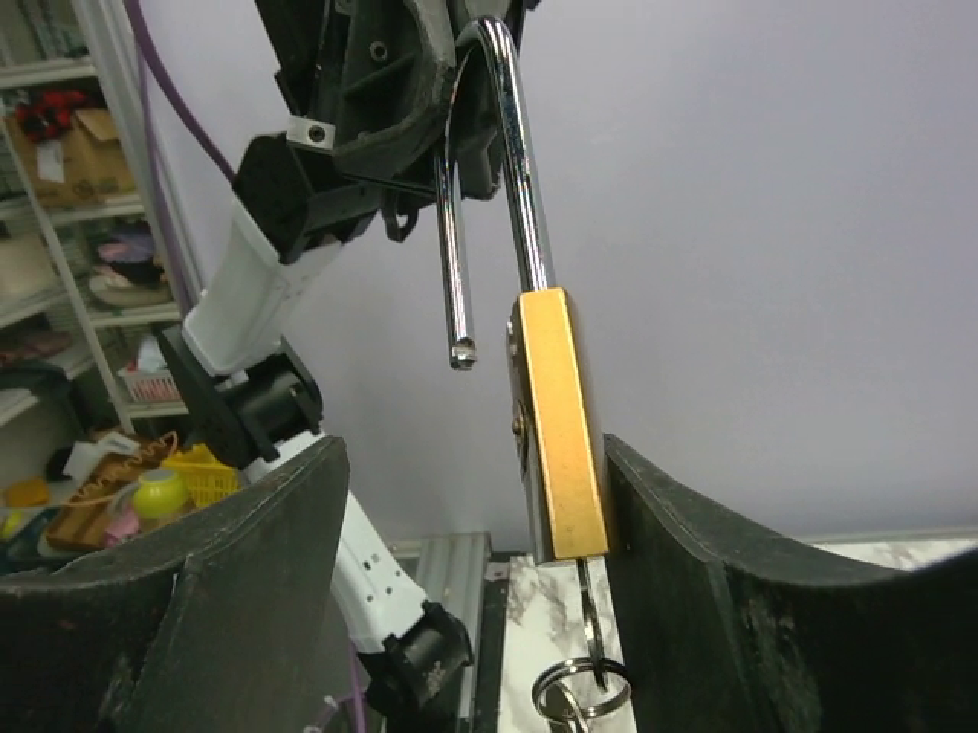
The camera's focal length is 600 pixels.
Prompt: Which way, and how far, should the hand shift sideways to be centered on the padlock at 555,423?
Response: Right by 0.7 inches.

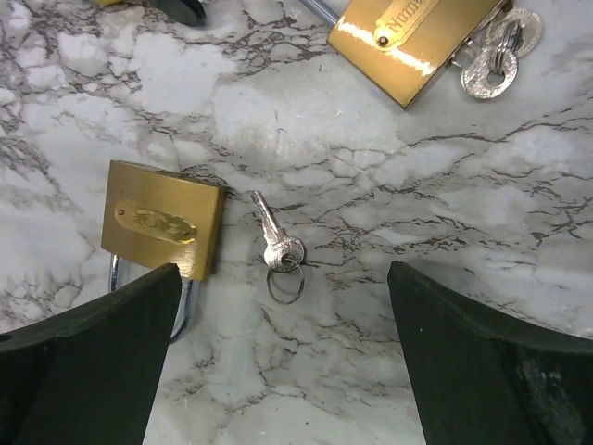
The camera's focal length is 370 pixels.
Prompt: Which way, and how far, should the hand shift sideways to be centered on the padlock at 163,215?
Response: Left by 2.4 inches.

